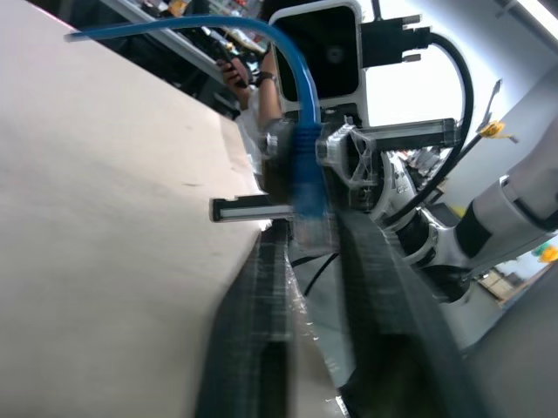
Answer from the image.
### Is the gap between the camera and the spot at pixel [275, 263] smaller than 2 inches?
no

### Depth of the spot at pixel [524, 322] from the viewer in inches?
The depth is 12.8 inches.

### Give me the range from the camera to the spot at pixel [375, 232]. Use inches.
Estimated at 3.1 inches.

### What is the distance between the camera and the spot at pixel [75, 381] in inches?
Estimated at 5.5 inches.

### Tell me which of the spot at pixel [44, 273] and the spot at pixel [20, 163] is more distant from the lens.
The spot at pixel [20, 163] is more distant.

